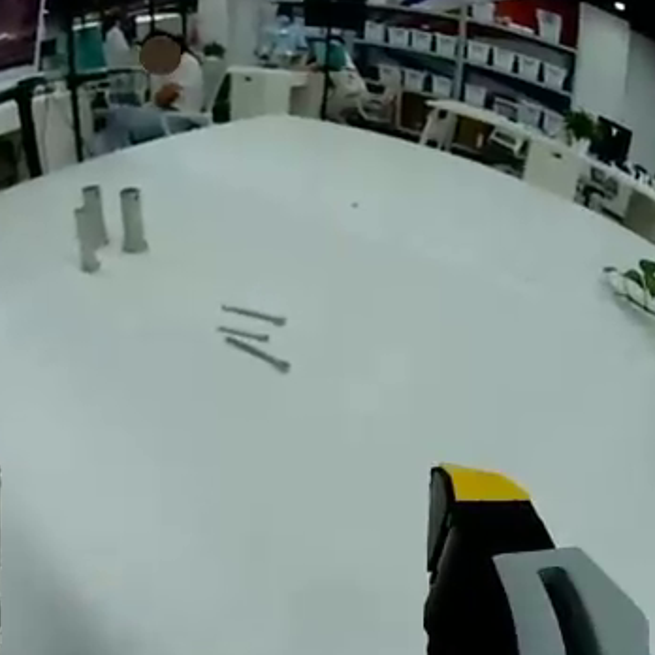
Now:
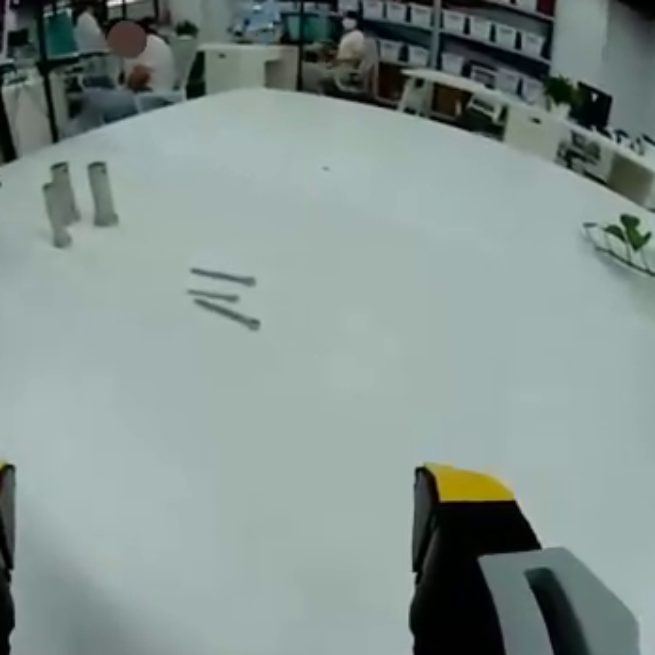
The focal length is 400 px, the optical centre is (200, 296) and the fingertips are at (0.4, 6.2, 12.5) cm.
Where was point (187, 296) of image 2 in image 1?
[216, 333]
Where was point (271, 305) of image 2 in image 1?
[301, 347]
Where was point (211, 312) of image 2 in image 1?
[240, 350]
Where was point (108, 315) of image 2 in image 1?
[136, 347]
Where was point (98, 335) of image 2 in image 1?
[126, 368]
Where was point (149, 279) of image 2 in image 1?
[177, 311]
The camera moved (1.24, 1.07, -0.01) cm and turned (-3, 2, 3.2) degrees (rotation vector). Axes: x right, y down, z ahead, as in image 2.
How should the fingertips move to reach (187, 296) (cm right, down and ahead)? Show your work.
Same point in image 1: (216, 333)
Lens distortion: small
Without the rotation = (216, 333) rotated by (3, -2, -3.2) degrees = (203, 311)
Disparity in x = 203 - 187 = 16 px
Pixels from centre = 203 - 200 = 3 px
Depth = (focal length · move right - pixels from centre · move ahead) / disparity = (400 · 1.24 - 3 · (-0.01)) / 16 = (496 - (-0.03)) / 16 = 496.03 / 16 = 31.0 cm
Right of the camera = (x - centre x) · depth / focal length = (187 - 200) · 31.0 / 400 = -1.0 cm
Down from the camera = (y - centre y) · depth / focal length = (296 - 296) · 31.0 / 400 = 0.0 cm
Offset = (right, down, depth) - fingertips = (-1.0, 0.0, 31.0) - (0.4, 6.2, 12.5) = (-1.4, -6.2, 18.5) cm
Between the fingers? no
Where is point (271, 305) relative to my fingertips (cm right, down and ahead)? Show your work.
Same point in image 1: (301, 347)
Lens distortion: small
Without the rotation = (301, 347) rotated by (3, -2, -3.2) degrees = (288, 320)
Disparity in x = 288 - 271 = 17 px
Pixels from centre = 288 - 200 = 88 px
Depth = (focal length · move right - pixels from centre · move ahead) / disparity = (400 · 1.24 - 88 · (-0.01)) / 17 = (496 - (-0.88)) / 17 = 496.88 / 17 = 29.2 cm
Right of the camera = (x - centre x) · depth / focal length = (271 - 200) · 29.2 / 400 = 5.2 cm
Down from the camera = (y - centre y) · depth / focal length = (305 - 296) · 29.2 / 400 = 0.7 cm
Offset = (right, down, depth) - fingertips = (5.2, 0.7, 29.2) - (0.4, 6.2, 12.5) = (4.8, -5.5, 16.7) cm
Between the fingers? no
